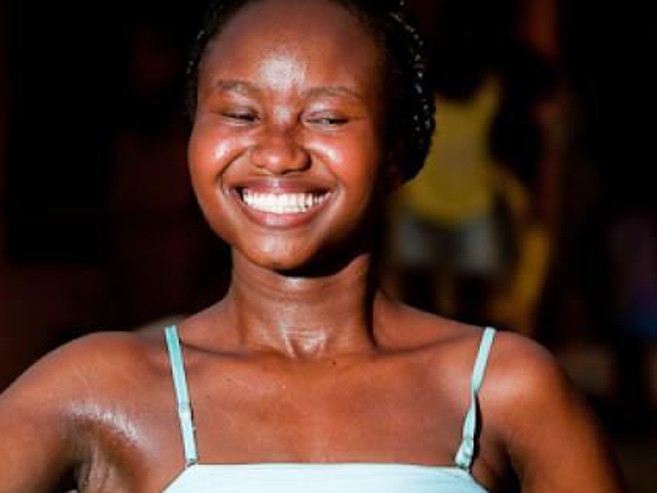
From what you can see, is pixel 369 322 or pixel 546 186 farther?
pixel 546 186

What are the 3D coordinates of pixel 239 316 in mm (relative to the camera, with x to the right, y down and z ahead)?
(-103, 81, 3505)

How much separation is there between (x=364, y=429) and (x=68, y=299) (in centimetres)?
1135

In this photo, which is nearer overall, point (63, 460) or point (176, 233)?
point (63, 460)

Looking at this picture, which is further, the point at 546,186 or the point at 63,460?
the point at 546,186

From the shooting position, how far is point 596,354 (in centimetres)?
2101

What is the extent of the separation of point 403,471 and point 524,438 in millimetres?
222

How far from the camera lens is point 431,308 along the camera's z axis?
13314 mm

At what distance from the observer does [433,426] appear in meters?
3.31

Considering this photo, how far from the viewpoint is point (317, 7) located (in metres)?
3.39

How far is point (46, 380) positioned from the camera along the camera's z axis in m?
3.26

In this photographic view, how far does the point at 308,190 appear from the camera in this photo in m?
3.36

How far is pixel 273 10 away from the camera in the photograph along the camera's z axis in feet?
11.1

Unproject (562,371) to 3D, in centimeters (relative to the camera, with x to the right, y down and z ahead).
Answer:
(26, 14, 341)

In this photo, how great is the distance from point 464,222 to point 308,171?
9.53 metres

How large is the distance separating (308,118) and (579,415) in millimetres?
450

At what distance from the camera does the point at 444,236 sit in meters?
12.9

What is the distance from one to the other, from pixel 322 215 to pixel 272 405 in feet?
0.73

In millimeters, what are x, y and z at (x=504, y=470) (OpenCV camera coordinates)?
(195, 249, 3378)

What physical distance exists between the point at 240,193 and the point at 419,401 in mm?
302

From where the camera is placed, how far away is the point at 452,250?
12.9 metres
